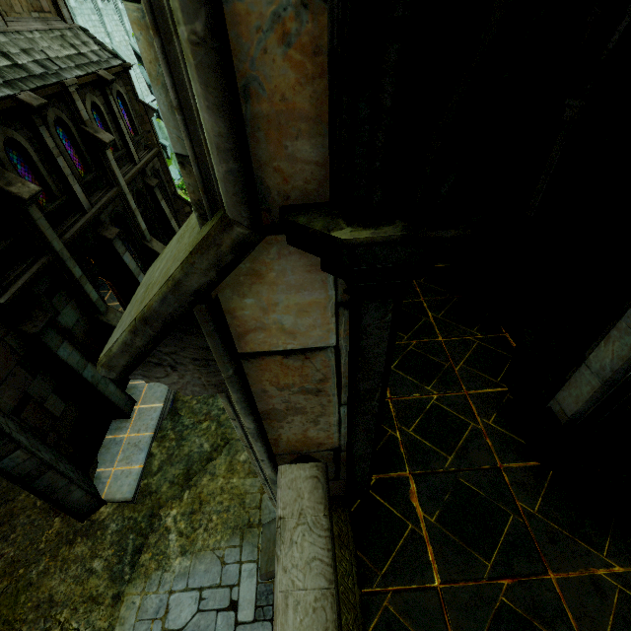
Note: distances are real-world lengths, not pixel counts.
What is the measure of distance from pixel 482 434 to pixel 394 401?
42.3 inches

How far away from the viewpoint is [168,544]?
29.1 ft

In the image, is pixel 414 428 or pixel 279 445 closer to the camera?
pixel 279 445

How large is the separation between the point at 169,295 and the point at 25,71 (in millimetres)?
13728

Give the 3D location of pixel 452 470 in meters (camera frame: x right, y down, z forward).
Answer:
(1.52, 1.73, 3.52)

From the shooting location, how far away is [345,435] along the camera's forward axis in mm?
2420

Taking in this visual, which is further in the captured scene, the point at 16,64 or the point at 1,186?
the point at 16,64

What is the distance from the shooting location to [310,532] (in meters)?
2.06

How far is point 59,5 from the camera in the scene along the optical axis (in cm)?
1234

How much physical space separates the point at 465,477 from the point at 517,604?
103 cm

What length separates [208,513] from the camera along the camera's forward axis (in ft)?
30.8

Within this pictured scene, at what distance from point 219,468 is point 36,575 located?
496 centimetres

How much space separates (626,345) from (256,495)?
9.87 m

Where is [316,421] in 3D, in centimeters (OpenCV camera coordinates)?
(1, 75, 225)

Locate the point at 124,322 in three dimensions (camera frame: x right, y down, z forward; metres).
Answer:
(-0.96, 0.04, 1.59)

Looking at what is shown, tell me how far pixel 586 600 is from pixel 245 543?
839 cm

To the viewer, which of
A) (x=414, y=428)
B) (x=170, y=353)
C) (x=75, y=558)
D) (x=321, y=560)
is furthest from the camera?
(x=75, y=558)

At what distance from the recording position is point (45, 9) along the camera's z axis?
11859mm

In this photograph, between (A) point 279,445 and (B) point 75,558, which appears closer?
(A) point 279,445

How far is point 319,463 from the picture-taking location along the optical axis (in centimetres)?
237

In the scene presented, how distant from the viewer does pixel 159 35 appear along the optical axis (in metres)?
0.87

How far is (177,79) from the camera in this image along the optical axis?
37.1 inches

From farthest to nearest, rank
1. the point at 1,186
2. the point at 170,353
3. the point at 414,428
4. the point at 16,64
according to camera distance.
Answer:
1. the point at 16,64
2. the point at 1,186
3. the point at 414,428
4. the point at 170,353
